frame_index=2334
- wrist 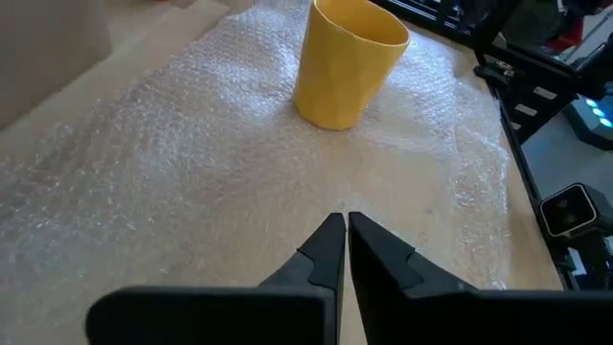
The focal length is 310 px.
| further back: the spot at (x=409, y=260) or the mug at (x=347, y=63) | mug at (x=347, y=63) |
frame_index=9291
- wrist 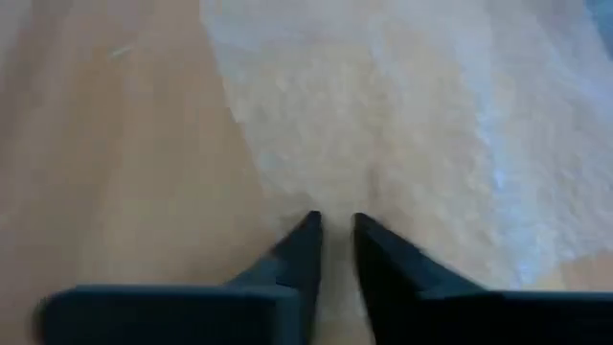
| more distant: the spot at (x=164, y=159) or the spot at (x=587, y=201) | spot at (x=587, y=201) |
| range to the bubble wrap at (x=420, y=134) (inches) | 5.0 |
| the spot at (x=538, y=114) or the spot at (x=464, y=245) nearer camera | spot at (x=464, y=245) |
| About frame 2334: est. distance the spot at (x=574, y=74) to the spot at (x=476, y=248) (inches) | 22.8 |
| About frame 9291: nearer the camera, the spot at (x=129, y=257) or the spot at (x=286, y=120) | spot at (x=129, y=257) |
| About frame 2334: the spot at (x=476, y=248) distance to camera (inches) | 10.7 |
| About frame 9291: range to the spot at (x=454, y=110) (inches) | 5.3 |
